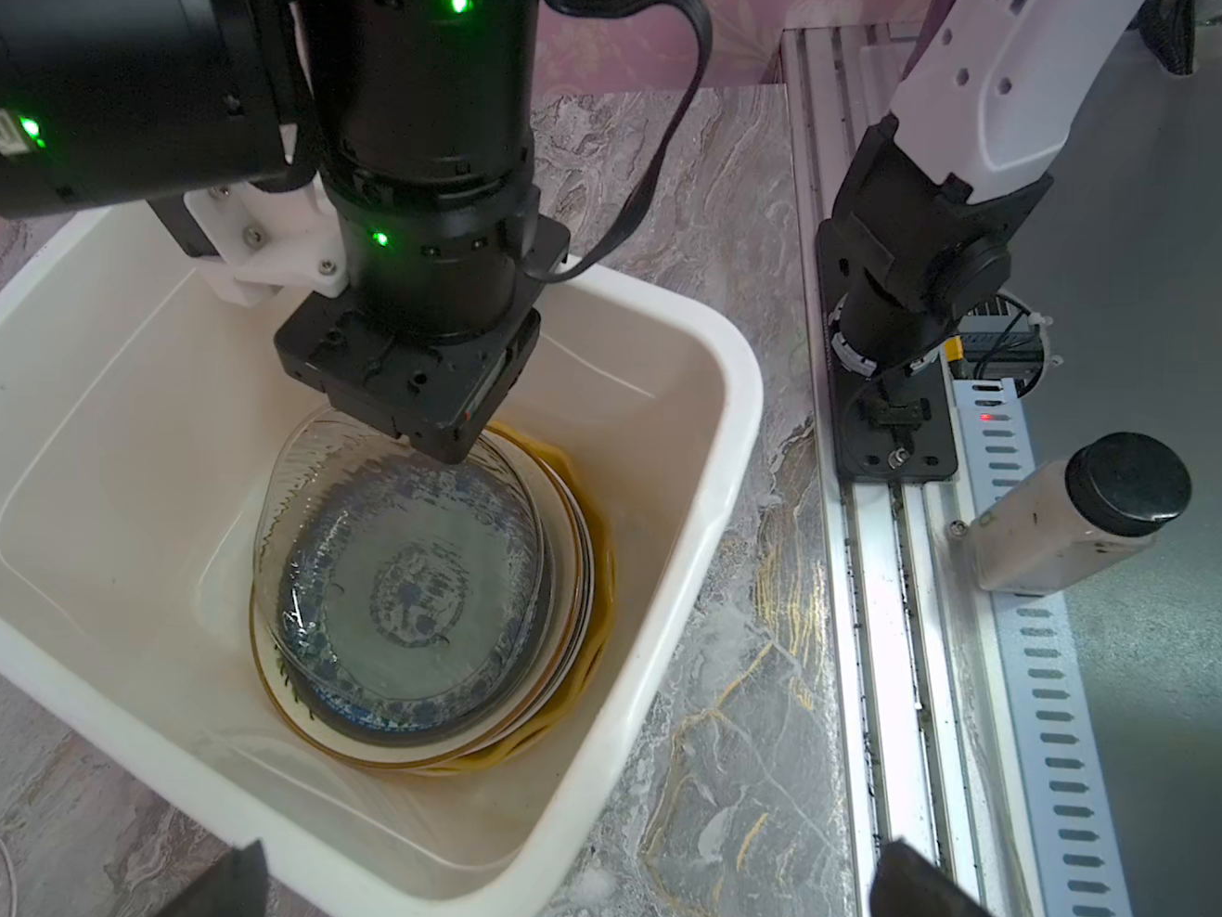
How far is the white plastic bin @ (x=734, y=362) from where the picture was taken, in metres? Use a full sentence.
From the lens, the white plastic bin @ (x=734, y=362) is about 0.232 m away.
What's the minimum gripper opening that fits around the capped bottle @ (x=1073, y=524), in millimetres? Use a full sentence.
The real width of the capped bottle @ (x=1073, y=524) is roughly 56 mm.
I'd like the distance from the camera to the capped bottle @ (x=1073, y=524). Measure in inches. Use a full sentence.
The capped bottle @ (x=1073, y=524) is at a depth of 11.3 in.
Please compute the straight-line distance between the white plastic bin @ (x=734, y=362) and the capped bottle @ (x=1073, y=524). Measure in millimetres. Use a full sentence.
distance from the white plastic bin @ (x=734, y=362) to the capped bottle @ (x=1073, y=524) is roughly 189 mm
